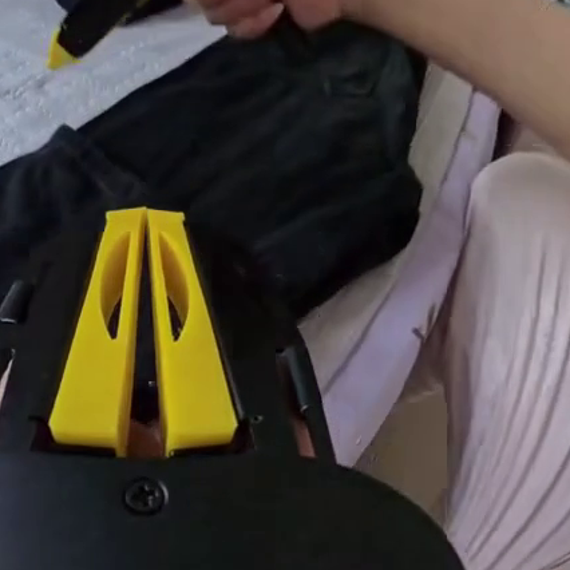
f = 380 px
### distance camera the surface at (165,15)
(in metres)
0.624

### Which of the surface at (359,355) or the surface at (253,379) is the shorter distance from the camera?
surface at (253,379)

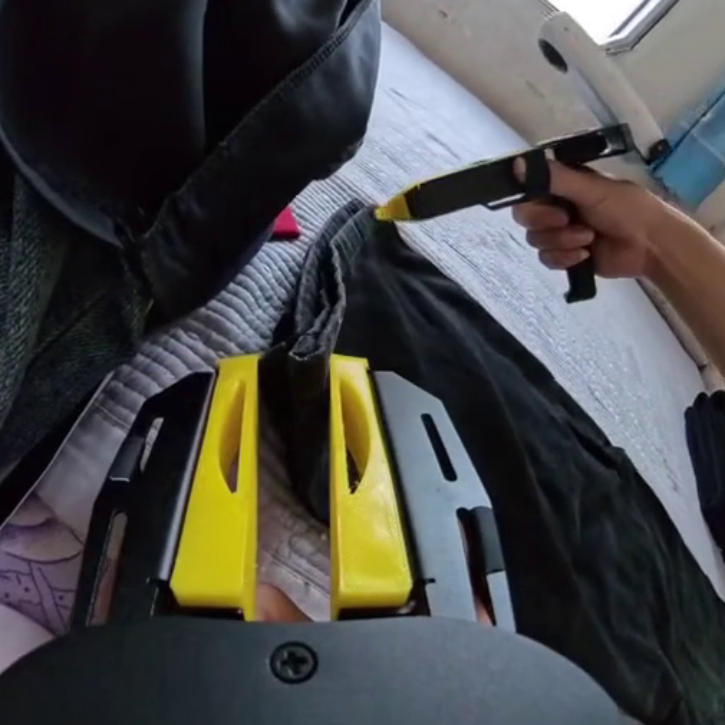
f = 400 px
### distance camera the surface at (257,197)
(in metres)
0.156

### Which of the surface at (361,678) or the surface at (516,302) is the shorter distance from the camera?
surface at (361,678)

